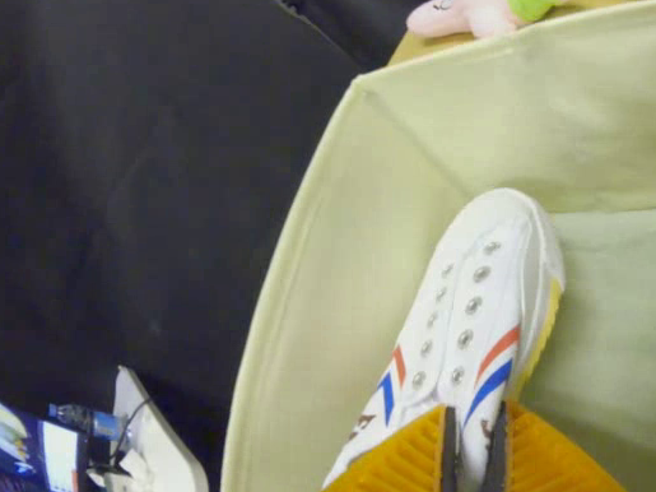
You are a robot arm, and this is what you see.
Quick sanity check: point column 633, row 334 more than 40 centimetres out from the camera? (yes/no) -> no
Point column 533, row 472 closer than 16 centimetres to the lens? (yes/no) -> yes
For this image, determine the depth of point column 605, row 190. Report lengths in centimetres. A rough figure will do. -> 21 centimetres
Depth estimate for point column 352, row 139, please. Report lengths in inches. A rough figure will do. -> 8 inches
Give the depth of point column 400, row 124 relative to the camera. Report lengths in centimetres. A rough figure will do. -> 23 centimetres
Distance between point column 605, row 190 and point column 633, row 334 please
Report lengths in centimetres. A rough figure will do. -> 10 centimetres
